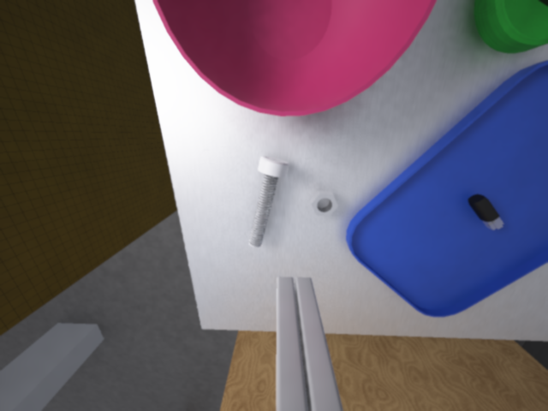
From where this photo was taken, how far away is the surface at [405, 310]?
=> Roughly 27.4cm.
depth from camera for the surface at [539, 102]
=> Maybe 17.7cm.
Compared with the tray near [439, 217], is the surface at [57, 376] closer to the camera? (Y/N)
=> N
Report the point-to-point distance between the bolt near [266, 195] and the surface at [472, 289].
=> Looks like 30.2cm.
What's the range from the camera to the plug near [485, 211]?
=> 20.1cm, roughly.
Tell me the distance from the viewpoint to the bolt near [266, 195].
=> 20.1cm or so.
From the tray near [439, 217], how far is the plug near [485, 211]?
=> About 3.8cm.
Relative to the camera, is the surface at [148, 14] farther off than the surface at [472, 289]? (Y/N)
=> N
